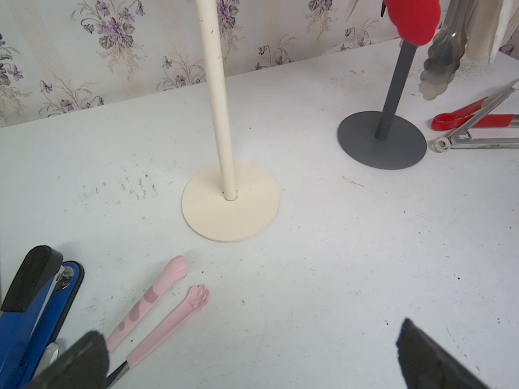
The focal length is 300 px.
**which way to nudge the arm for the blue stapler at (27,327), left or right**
The answer is left.

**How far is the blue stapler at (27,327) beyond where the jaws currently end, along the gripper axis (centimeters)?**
Looks like 13.0cm.

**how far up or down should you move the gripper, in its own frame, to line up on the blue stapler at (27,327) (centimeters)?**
The up/down move of the end effector in its own frame that lines it up with the blue stapler at (27,327) is 16.0cm down.

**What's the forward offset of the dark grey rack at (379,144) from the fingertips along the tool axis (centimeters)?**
39.0cm from the fingertips.

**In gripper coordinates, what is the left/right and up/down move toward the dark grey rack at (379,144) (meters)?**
Move the gripper 0.205m to the right and 0.087m down.

